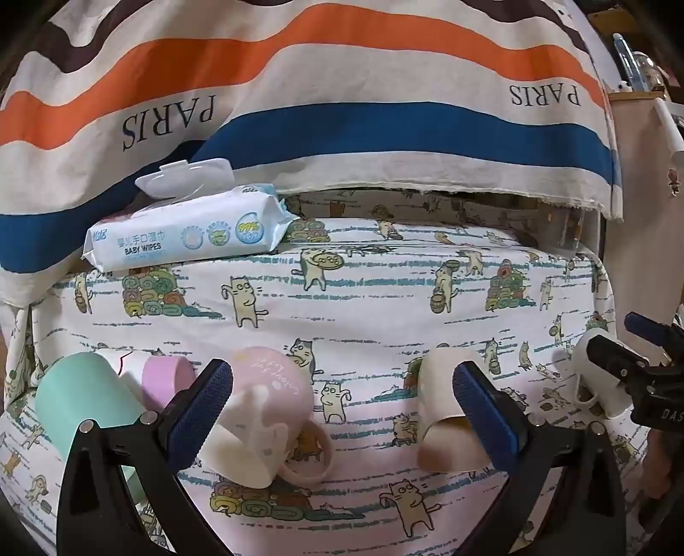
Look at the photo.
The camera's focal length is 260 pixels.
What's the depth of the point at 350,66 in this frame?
21.8 centimeters.
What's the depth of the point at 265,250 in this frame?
22.0 centimeters.
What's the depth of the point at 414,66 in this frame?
22.2 centimeters.
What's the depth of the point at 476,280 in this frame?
26.3 centimeters.
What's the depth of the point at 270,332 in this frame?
24.1 centimeters.
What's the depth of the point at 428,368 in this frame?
22.2 centimeters.
